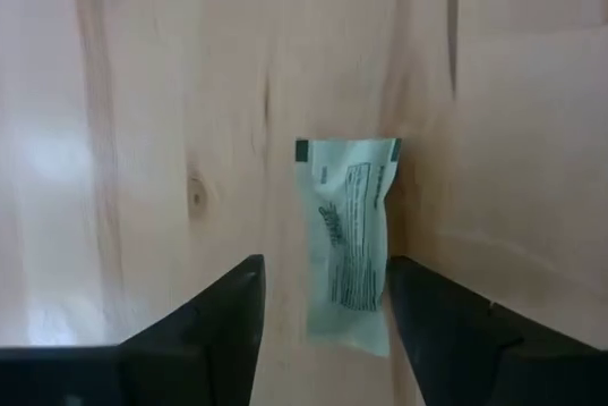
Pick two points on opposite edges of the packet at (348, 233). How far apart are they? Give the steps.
True size: about 6.1 cm
Opposite edges: (348, 141), (348, 345)
Size in the image = 345 - 141 = 204 px
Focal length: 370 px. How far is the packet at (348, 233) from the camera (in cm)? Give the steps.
Distance = focal length * true size / size in the image = 370 * 6.1 / 204 = 11.1 cm
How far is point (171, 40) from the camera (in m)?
0.126
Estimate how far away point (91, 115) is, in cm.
14.0
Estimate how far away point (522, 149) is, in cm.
9.7
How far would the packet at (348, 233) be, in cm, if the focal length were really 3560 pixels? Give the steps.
Distance = focal length * true size / size in the image = 3560 * 6.1 / 204 = 106.5 cm
